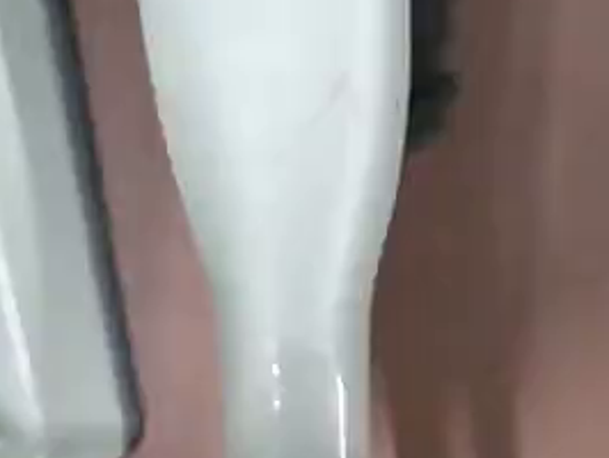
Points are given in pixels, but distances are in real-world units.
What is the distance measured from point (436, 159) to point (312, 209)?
0.226 feet

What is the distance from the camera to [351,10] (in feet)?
0.38

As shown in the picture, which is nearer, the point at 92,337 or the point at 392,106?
the point at 392,106

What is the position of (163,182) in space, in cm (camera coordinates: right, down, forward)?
(-2.8, -0.9, 18.3)

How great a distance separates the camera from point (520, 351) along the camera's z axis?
0.628 ft

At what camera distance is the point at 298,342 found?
0.12m

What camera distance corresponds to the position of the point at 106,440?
0.653 ft

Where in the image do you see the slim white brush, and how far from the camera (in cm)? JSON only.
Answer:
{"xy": [271, 85], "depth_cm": 11.5}

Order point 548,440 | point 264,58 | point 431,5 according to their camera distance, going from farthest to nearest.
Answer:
point 548,440
point 431,5
point 264,58

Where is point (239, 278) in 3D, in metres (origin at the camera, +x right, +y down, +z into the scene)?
(-0.009, 0.007, 0.120)

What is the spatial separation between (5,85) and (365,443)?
0.10m

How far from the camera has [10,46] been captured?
0.17m

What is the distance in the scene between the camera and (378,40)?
0.382 ft

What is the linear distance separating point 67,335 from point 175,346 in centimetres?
2.3

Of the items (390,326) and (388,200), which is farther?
(390,326)

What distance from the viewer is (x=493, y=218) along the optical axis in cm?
18.3

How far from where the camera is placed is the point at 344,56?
0.377 ft

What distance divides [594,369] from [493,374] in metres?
0.02
